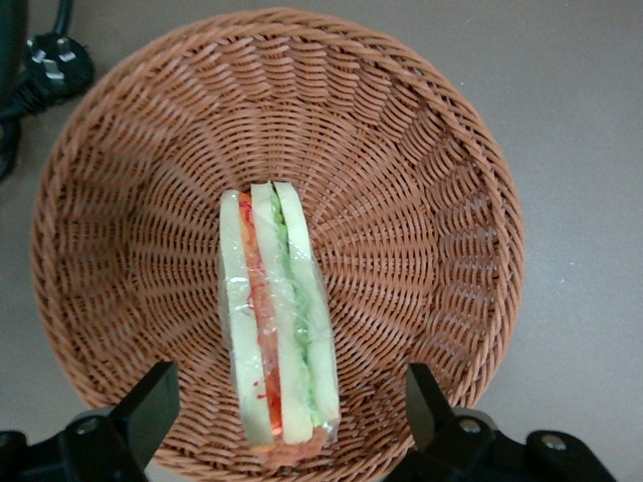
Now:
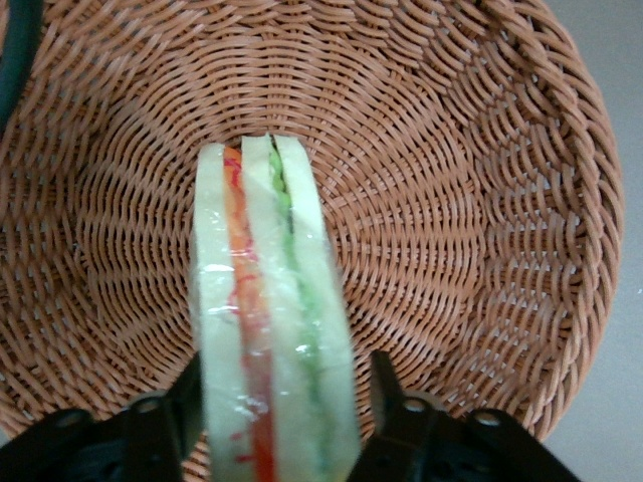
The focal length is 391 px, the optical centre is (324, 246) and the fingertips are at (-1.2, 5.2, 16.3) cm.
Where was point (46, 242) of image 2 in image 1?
[109, 268]
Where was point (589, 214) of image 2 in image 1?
[498, 228]
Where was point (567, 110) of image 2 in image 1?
[476, 159]
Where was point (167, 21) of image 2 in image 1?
[193, 104]
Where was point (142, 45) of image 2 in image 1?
[175, 121]
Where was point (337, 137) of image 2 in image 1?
[320, 179]
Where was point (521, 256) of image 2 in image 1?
[462, 259]
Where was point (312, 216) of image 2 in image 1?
[303, 241]
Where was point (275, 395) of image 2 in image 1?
[279, 358]
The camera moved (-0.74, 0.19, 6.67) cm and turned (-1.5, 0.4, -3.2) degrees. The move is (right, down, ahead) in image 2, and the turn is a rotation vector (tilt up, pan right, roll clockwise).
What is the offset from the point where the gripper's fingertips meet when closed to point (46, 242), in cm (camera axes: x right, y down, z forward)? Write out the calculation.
In image 1: (109, 268)
Lens distortion: small
Without the rotation = (109, 268) rotated by (1.5, -0.4, 3.2) degrees = (105, 246)
Shift in x = 105 - 46 = 59 px
Pixels from centre = 105 - 324 = -219 px
Depth = (focal length * move right - pixels from centre * move ahead) / shift = (391 * (-0.74) - (-219) * 6.67) / 59 = (-289.34 - (-1460.73)) / 59 = 1171.39 / 59 = 19.9 cm
Right of the camera = (x - centre x) * depth / focal length = (46 - 324) * 19.9 / 391 = -14.1 cm
Down from the camera = (y - centre y) * depth / focal length = (242 - 246) * 19.9 / 391 = -0.2 cm
Offset = (right, down, depth) - fingertips = (-14.1, -0.2, 19.9) - (-1.2, 5.2, 16.3) = (-12.9, -5.4, 3.6) cm
Between the fingers? no
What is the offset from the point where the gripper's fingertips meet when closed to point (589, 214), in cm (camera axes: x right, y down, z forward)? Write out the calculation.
In image 1: (498, 228)
Lens distortion: small
Without the rotation = (498, 228) rotated by (1.5, -0.4, 3.2) degrees = (496, 227)
Shift in x = 496 - 589 = -93 px
Pixels from centre = 496 - 324 = 172 px
Depth = (focal length * move right - pixels from centre * move ahead) / shift = (391 * (-0.74) - 172 * 6.67) / (-93) = (-289.34 - 1147.24) / (-93) = -1436.58 / (-93) = 15.4 cm
Right of the camera = (x - centre x) * depth / focal length = (589 - 324) * 15.4 / 391 = 10.4 cm
Down from the camera = (y - centre y) * depth / focal length = (214 - 246) * 15.4 / 391 = -1.3 cm
Offset = (right, down, depth) - fingertips = (10.4, -1.3, 15.4) - (-1.2, 5.2, 16.3) = (11.6, -6.5, -0.9) cm
Between the fingers? no
